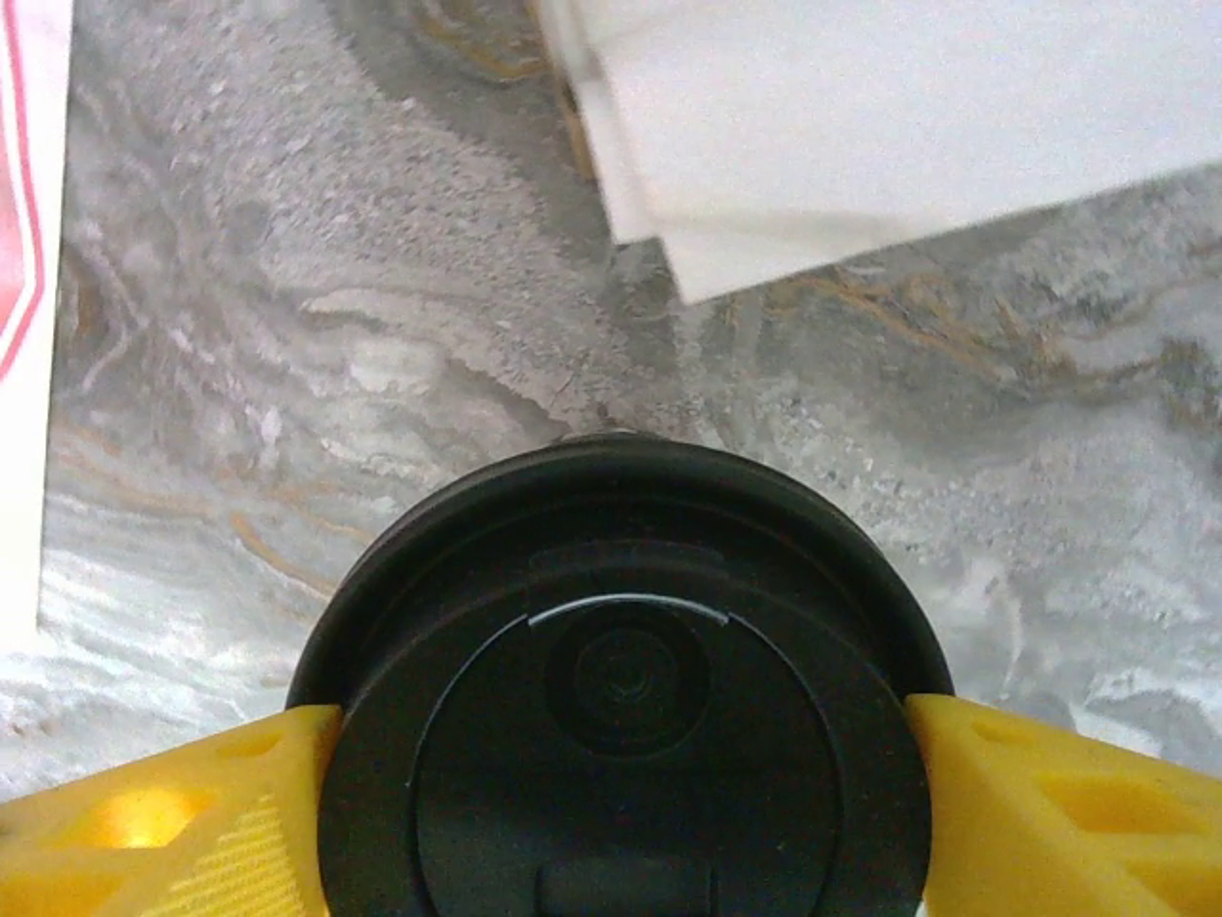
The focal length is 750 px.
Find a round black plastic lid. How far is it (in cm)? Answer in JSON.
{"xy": [621, 631], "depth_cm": 8.4}
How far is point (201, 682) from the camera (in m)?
0.211
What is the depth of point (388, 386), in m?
0.196
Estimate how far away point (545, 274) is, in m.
0.191
